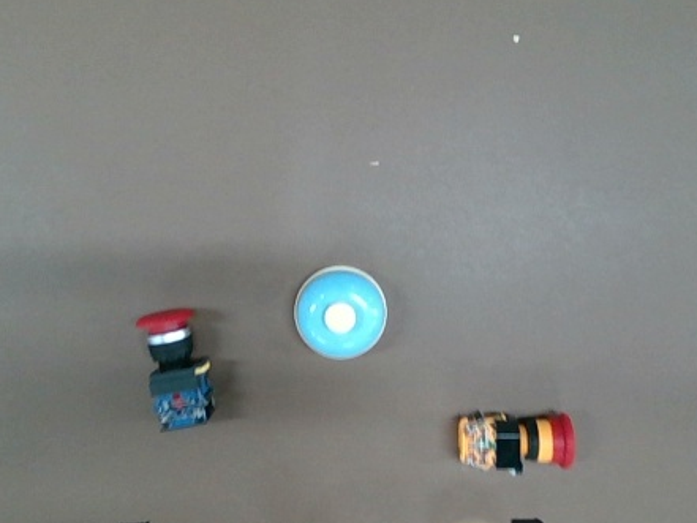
Operator: From this vantage point, how far off is pixel (247,454)?
Robot: It's about 43.6 centimetres away.
Operator: Could you estimate how far pixel (307,272) is from the camera?
Robot: 43.3 centimetres from the camera.
Operator: At what distance from the camera does pixel (94,40) appear?
Robot: The camera is 43.1 centimetres from pixel (94,40).
Operator: Distance, pixel (247,454) to pixel (307,272)?
Robot: ~13.9 centimetres
Operator: Does the gap between the lens and pixel (108,109) exceed 100 centimetres?
Robot: No
